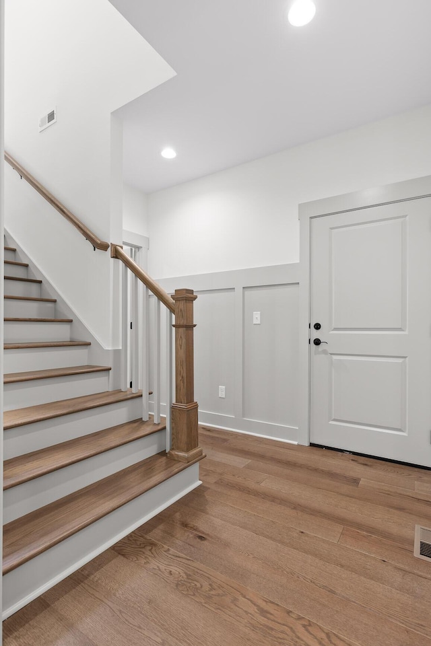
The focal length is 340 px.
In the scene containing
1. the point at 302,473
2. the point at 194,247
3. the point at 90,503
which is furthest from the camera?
the point at 194,247

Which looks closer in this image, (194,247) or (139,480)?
(139,480)

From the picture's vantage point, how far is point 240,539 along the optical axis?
1.56 meters

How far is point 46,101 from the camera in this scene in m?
2.89

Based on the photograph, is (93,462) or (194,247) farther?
(194,247)

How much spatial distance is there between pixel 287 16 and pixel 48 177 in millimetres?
2150

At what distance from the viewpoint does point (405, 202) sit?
7.89 feet

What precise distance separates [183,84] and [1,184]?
1.62m

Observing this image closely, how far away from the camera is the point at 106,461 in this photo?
177 centimetres

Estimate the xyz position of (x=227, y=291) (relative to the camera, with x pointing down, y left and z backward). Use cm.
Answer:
(-30, -11, -322)

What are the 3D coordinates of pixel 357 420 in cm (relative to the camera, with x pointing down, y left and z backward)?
(75, -109, -259)

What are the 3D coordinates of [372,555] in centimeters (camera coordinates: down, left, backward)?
(101, -68, -147)

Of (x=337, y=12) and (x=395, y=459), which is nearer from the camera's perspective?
(x=337, y=12)

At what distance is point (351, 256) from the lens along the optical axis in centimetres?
262

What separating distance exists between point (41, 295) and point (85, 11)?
2179mm

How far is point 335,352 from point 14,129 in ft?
11.5

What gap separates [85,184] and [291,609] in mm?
2789

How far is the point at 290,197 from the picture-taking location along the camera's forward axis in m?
2.90

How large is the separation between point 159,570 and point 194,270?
2612 mm

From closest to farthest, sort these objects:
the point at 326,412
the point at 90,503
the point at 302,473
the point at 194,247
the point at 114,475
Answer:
the point at 90,503
the point at 114,475
the point at 302,473
the point at 326,412
the point at 194,247

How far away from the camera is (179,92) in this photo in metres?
2.22

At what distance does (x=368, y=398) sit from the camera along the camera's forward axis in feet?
8.39

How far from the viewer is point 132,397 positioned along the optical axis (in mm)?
2213
